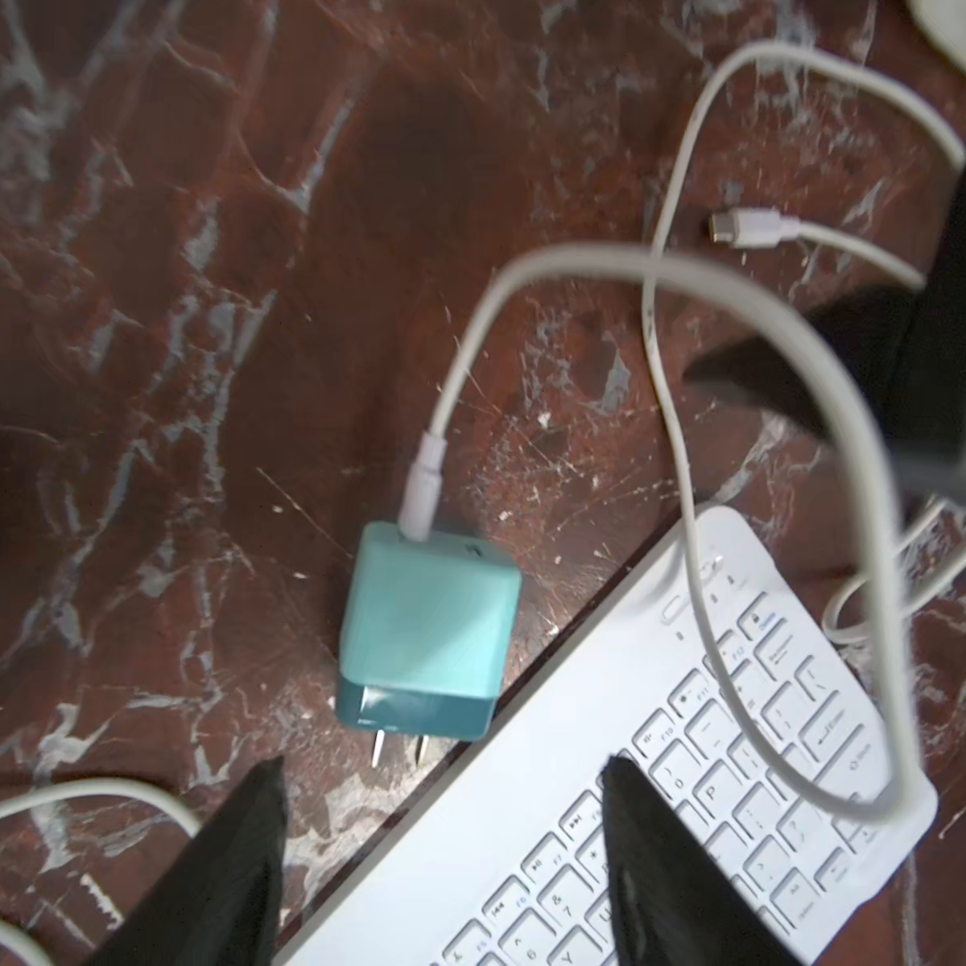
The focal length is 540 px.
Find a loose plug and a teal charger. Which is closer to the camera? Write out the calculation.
Loose plug: at (753, 228), depth ≈ 16.9 cm
Teal charger: at (427, 627), depth ≈ 13.3 cm
Comparison: 13.3 < 16.9
Closer: teal charger
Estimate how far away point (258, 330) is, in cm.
14.7
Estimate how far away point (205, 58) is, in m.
0.140
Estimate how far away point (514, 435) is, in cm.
16.4
